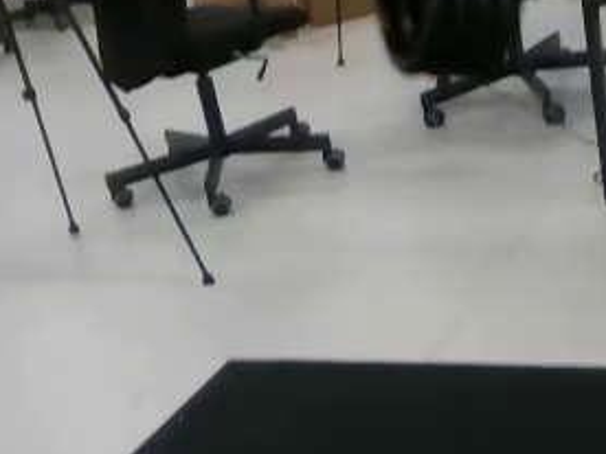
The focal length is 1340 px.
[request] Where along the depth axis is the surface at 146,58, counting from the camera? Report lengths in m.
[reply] 3.40 m
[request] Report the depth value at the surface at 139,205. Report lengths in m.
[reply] 3.70 m
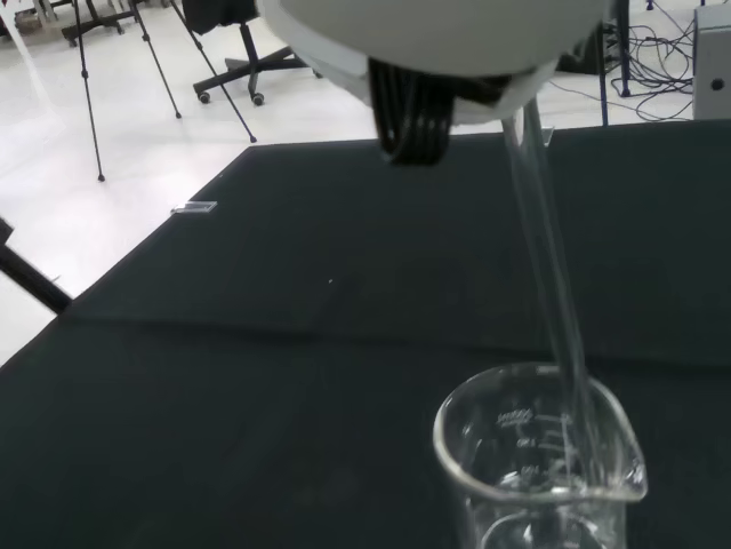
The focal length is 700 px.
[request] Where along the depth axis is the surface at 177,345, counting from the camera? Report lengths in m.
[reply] 0.51 m
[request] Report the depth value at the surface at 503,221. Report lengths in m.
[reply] 0.57 m
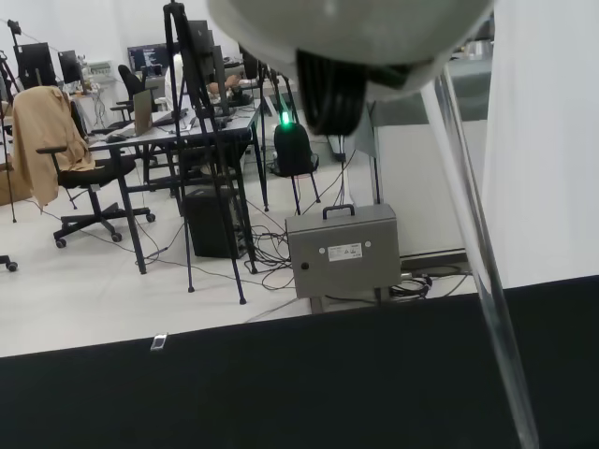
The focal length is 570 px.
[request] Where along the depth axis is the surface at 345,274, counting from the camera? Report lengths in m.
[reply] 2.34 m
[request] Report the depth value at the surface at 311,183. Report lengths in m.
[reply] 4.52 m
